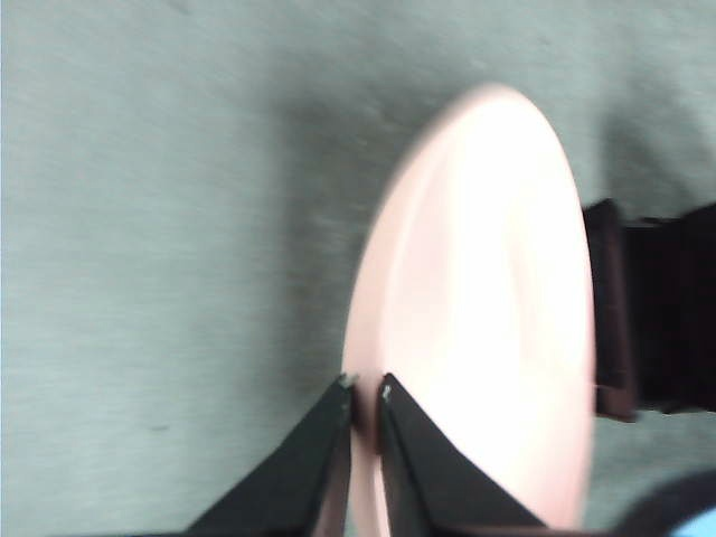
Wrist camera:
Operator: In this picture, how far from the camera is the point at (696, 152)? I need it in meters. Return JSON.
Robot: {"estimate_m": 0.348}
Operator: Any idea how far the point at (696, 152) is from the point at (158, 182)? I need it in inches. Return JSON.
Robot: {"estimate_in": 13.8}
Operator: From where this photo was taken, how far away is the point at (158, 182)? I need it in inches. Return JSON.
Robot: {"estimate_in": 11.8}
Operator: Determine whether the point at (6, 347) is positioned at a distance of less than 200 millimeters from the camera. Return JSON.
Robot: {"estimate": false}
